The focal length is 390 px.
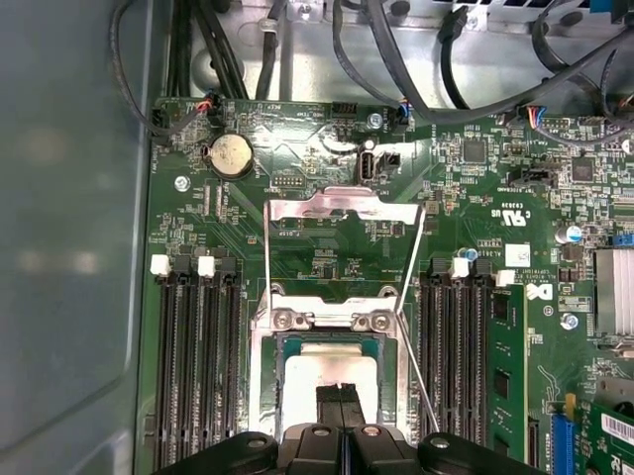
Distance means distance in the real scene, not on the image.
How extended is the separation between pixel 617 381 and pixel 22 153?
0.23 meters

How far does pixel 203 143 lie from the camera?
19.1 centimetres

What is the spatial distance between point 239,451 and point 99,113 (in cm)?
13.0

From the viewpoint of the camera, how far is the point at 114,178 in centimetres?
16.2

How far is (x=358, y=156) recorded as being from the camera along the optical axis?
19.2cm

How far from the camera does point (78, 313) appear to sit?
0.14 metres

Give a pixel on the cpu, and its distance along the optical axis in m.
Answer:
(332, 371), 0.181 m

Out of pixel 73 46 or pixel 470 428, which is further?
pixel 470 428

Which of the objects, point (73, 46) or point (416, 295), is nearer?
point (73, 46)

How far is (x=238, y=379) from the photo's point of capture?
18.5cm

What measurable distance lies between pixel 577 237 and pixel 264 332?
15.9cm

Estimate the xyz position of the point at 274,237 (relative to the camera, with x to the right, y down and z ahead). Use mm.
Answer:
(-19, -2, 190)

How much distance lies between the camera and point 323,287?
192 mm

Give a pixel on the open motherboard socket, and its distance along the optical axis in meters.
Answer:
(278,346), 0.185 meters

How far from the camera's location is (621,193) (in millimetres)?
203

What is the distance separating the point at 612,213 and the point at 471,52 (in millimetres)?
114

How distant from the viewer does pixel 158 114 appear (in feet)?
0.61

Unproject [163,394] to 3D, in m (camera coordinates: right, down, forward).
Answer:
(-0.070, 0.071, 0.182)

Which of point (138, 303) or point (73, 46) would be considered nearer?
point (73, 46)
